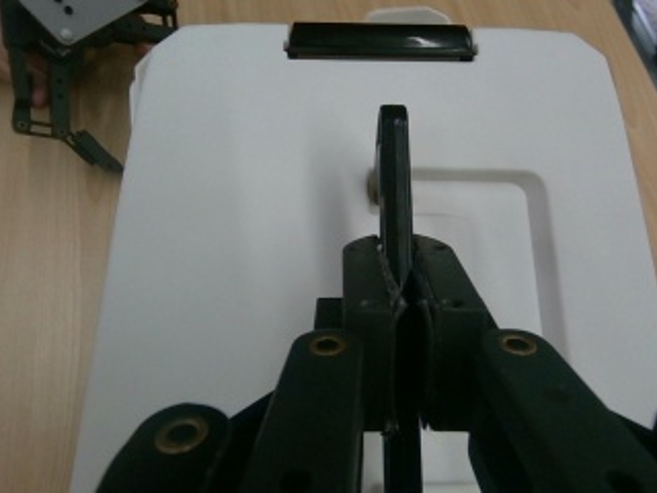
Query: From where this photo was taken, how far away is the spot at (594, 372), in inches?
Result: 5.0in
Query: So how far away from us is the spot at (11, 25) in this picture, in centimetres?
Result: 29.6cm
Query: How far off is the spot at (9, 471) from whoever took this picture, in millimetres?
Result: 286mm
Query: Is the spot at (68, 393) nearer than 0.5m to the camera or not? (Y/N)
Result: Y
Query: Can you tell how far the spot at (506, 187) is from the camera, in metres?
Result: 0.164m
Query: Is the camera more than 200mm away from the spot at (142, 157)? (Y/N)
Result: N
